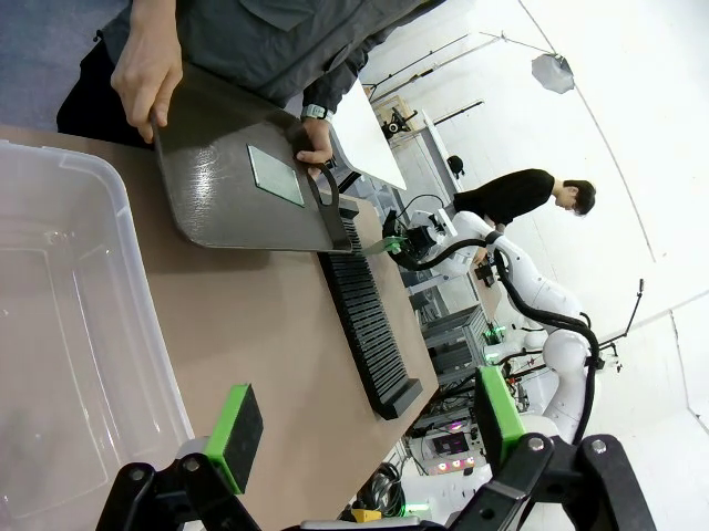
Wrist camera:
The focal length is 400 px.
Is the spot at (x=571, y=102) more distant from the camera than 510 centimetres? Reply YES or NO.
NO

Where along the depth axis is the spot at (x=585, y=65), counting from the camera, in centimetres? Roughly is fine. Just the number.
286

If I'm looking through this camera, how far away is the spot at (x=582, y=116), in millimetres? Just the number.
2937

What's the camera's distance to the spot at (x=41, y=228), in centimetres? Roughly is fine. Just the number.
32

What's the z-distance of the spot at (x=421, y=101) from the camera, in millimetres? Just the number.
3526

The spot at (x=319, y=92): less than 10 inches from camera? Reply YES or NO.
NO

